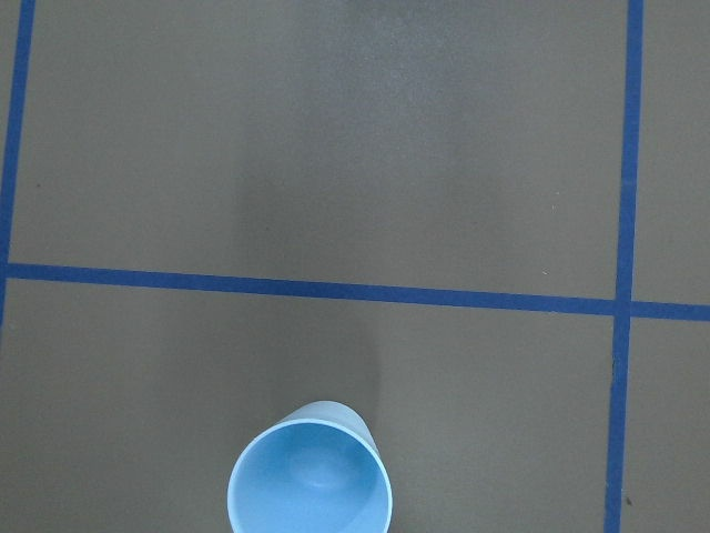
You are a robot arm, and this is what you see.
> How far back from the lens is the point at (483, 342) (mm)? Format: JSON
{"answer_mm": 323}
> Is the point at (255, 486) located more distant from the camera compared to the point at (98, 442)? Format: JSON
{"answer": false}
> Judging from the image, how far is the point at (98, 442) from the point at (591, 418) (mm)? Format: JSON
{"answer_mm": 314}
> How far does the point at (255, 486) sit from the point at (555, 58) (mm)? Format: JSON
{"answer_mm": 313}
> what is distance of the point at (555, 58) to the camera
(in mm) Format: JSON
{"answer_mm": 327}
